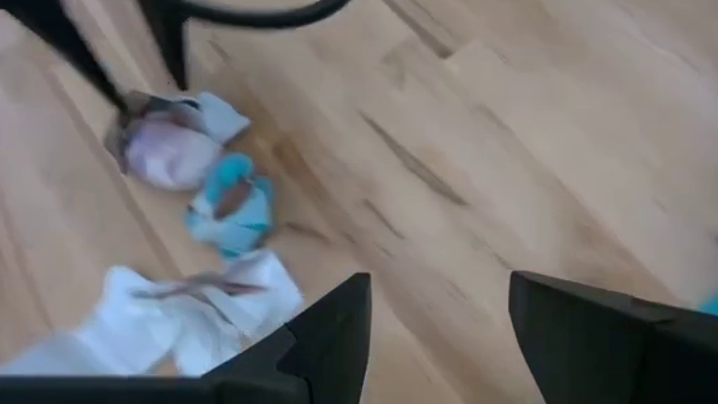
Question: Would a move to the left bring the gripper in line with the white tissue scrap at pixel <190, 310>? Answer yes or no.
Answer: yes

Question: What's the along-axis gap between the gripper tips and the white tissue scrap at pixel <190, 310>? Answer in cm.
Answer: about 10.8 centimetres

